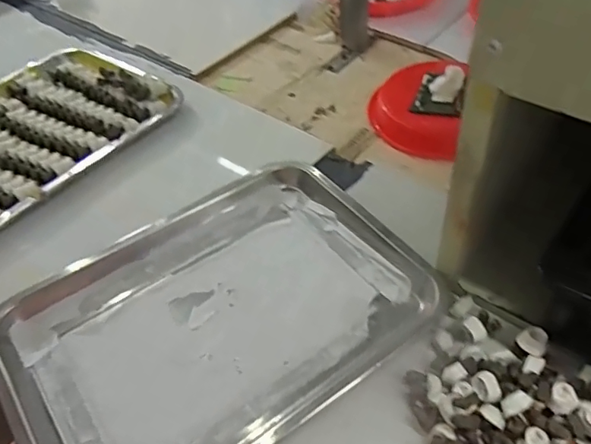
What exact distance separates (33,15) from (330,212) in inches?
28.83

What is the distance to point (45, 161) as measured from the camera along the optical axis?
62.3 centimetres

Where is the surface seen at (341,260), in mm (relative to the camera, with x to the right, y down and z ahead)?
(46, 39, 489)

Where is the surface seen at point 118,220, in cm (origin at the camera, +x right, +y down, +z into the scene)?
(-19.2, 0.2, 58.3)

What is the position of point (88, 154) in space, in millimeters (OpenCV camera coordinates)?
(-235, -73, 619)

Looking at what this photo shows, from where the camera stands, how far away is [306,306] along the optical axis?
45.6cm

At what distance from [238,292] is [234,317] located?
0.027m

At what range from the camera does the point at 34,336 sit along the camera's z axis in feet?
1.520

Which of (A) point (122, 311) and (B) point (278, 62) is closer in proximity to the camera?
(A) point (122, 311)

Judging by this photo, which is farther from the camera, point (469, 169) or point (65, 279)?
point (65, 279)

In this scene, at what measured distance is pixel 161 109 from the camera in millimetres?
679

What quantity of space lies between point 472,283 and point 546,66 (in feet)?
0.714

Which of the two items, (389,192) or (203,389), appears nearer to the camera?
(203,389)

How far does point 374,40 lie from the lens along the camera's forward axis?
0.803m

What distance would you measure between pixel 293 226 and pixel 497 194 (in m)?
0.199

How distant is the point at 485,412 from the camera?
360 millimetres

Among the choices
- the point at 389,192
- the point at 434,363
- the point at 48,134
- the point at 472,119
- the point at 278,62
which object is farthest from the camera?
the point at 278,62

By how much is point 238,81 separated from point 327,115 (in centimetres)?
15.7

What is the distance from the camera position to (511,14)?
0.275 m

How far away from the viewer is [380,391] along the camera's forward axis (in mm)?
386

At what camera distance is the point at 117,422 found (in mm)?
403

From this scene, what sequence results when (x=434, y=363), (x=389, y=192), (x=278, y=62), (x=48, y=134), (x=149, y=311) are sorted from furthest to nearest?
(x=278, y=62), (x=48, y=134), (x=389, y=192), (x=149, y=311), (x=434, y=363)

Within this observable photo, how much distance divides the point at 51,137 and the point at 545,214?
56.3 cm
